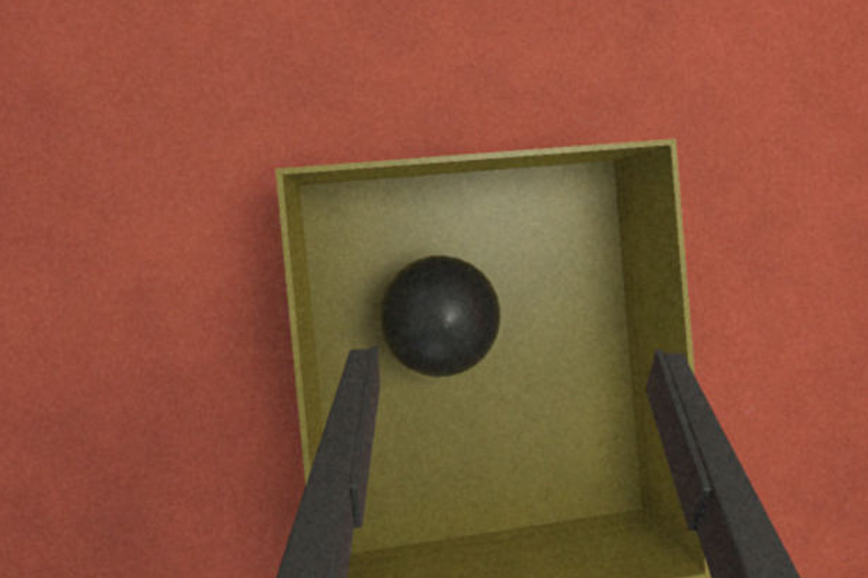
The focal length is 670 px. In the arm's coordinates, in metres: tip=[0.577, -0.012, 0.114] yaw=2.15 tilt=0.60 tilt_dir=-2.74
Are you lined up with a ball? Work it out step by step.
Ball: at (440, 316)
Going straight down, the gripper lands at: (445, 301)
Gap right in the image ≈ -0.002 m
Gap up in the image ≈ -0.006 m
Image right, in the arm's axes = (cos(yaw), sin(yaw)) = (cos(2.15), sin(2.15)) = (-0.547, 0.837)
Image up, in the arm's axes = (-sin(yaw), cos(yaw)) = (-0.837, -0.547)
Move = gap right · image right + gap up · image up = -0.002 · (-0.547, 0.837) + (-0.006) · (-0.837, -0.547) = (0.006, 0.002) m
Target = tip + move = (0.577, -0.012) + (0.006, 0.002) = (0.583, -0.010) m
Length of the move = √(0.006² + 0.002²) = 0.006 m
Lined up (within 0.02 m)? 0.006 < 0.02, so yes
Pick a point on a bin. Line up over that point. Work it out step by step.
Bin: at (554, 376)
Going straight down, the gripper lands at: (445, 301)
Gap right in the image ≈ 0.064 m
Gap up in the image ≈ -0.044 m
Image right, in the arm's axes = (cos(yaw), sin(yaw)) = (cos(2.15), sin(2.15)) = (-0.547, 0.837)
Image up, in the arm's axes = (-sin(yaw), cos(yaw)) = (-0.837, -0.547)
Move = gap right · image right + gap up · image up = 0.064 · (-0.547, 0.837) + (-0.044) · (-0.837, -0.547) = (0.002, 0.078) m
Target = tip + move = (0.577, -0.012) + (0.002, 0.078) = (0.579, 0.066) m
Length of the move = √(0.002² + 0.078²) = 0.078 m
Lined up to begin with (within 0.02 m)? 0.078 ≥ 0.02, so no
